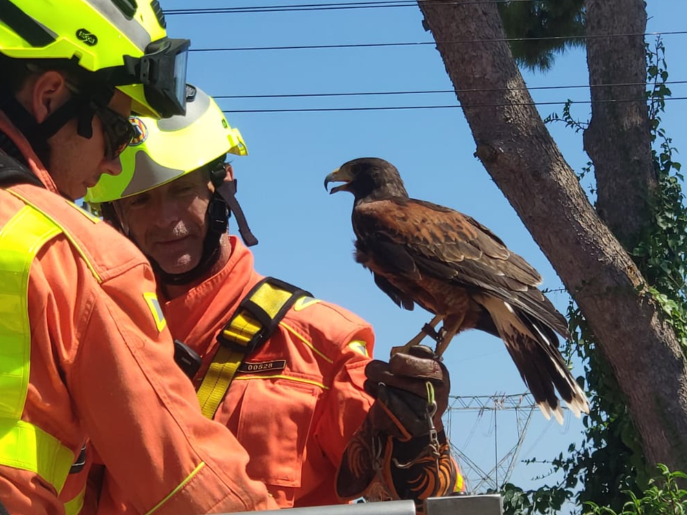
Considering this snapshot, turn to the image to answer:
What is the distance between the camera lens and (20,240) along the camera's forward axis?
6.05ft

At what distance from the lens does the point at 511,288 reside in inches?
189

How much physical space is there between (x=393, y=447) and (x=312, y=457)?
0.34 meters

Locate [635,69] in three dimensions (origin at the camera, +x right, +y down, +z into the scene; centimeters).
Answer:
(303, -195, 1232)

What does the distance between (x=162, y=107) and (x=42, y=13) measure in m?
0.33

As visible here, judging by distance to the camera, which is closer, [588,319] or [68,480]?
[68,480]

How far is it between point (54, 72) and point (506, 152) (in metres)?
8.52

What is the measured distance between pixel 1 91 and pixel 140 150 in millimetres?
1315

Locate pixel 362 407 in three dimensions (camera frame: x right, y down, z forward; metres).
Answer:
(0.05, 0.43, 3.33)

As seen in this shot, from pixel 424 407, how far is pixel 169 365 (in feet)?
4.08

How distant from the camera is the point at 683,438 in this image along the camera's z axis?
10898mm

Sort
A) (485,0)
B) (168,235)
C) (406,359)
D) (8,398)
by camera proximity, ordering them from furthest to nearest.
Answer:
(485,0)
(168,235)
(406,359)
(8,398)

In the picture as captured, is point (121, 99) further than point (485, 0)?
No

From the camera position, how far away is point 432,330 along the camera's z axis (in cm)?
421

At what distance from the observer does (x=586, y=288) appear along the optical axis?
35.7ft

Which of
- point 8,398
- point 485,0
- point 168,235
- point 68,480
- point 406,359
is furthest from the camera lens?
point 485,0

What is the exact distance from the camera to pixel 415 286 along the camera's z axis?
476cm

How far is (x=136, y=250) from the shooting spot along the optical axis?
2066 mm

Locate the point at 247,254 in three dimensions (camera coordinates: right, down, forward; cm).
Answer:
(-30, -1, 361)

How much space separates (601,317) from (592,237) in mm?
803

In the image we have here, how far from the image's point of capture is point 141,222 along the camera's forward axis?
3621 millimetres

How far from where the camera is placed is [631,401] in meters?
11.2

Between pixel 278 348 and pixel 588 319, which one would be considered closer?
pixel 278 348
